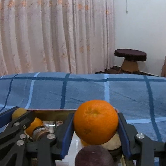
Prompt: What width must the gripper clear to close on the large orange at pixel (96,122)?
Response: 4.3 centimeters

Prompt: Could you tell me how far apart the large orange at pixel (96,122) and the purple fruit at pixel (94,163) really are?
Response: 5.3 centimeters

